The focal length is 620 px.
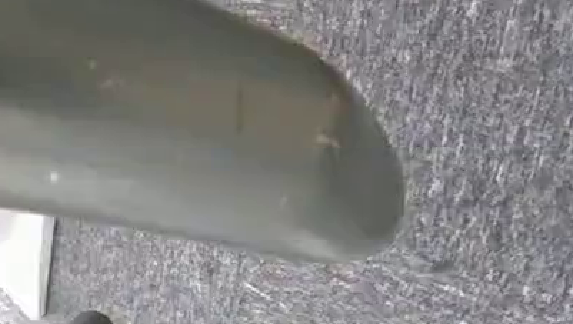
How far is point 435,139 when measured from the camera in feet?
2.231

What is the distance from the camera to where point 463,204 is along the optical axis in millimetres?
663

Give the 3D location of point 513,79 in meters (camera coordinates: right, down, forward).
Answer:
(0.207, -0.076, 0.625)

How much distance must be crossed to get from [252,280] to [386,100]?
31.8cm

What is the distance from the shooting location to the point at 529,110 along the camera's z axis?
0.619m

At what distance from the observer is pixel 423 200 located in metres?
0.692

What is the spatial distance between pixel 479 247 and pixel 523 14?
0.225m

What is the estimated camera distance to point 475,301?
66.1 centimetres

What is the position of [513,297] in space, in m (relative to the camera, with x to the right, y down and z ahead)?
(0.216, 0.133, 0.636)

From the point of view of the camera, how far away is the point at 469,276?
0.665m

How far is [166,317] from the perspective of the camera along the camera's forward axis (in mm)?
994

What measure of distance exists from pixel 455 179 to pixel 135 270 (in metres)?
0.590

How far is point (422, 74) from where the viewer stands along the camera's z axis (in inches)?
26.89

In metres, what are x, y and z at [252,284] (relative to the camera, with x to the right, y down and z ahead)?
(-0.050, 0.173, 0.865)

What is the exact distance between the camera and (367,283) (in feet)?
2.442
